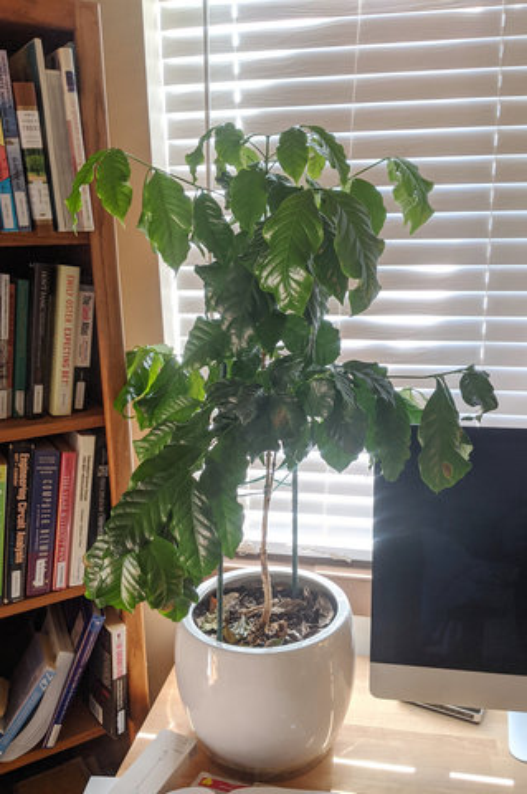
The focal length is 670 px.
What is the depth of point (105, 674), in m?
1.17
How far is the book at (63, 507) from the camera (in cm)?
111.0
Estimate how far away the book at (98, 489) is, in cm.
114.5
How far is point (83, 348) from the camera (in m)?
1.09
